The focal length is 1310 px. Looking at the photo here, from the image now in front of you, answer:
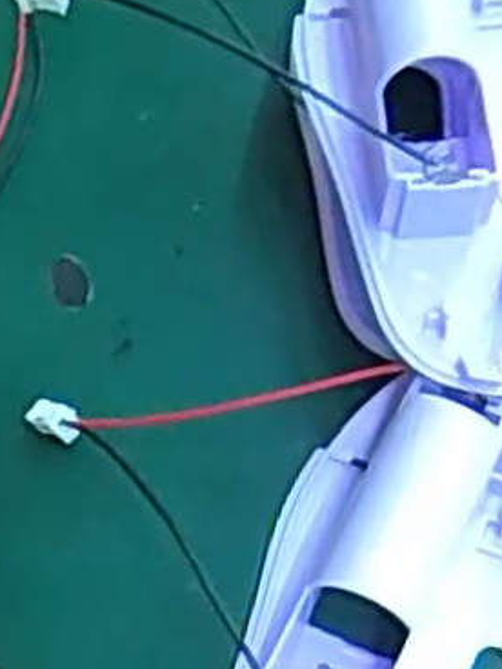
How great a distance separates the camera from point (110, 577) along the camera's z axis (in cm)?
19.8

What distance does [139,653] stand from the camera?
0.629 feet

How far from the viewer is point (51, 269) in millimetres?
224

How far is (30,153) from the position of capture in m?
0.234

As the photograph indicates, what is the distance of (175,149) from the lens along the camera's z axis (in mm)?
232

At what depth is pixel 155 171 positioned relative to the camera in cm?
23.0

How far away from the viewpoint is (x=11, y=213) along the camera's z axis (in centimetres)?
22.9

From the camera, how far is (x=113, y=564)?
0.651 feet

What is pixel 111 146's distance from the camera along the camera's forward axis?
0.234 m

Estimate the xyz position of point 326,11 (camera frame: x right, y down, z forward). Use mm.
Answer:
(12, -53, 217)

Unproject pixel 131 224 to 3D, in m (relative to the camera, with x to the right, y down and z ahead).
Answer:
(-0.021, -0.019, 0.227)
